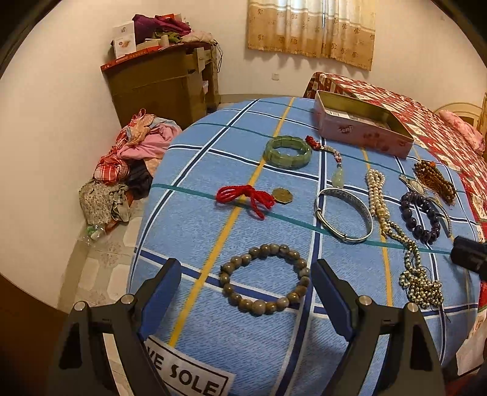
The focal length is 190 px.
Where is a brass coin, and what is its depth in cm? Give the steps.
Location: (281, 196)
Edge pixels: (272, 193), (292, 198)
Apparent size = √((292 - 272)² + (198 - 193)²) = 21 px
Actual size ≈ 2.3 cm
Depth = focal length × actual size / apparent size = 190 × 2.3 / 21 = 20.8 cm
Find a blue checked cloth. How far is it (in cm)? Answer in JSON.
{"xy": [291, 351], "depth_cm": 9.4}
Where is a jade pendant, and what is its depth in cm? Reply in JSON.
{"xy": [337, 180], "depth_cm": 21.6}
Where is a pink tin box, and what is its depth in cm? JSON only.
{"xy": [344, 118], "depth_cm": 25.2}
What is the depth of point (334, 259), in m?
0.146
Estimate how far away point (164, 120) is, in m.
1.006
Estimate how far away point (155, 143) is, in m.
0.935
